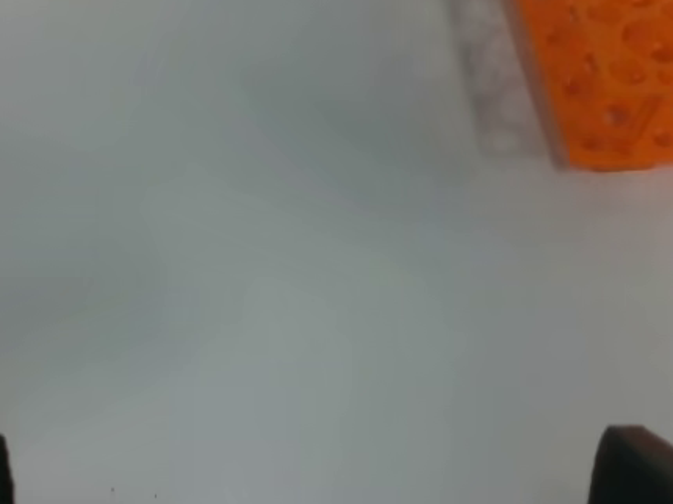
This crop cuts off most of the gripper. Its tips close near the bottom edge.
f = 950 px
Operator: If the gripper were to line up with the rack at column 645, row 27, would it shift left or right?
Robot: Right
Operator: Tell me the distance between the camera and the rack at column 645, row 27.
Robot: 457 mm
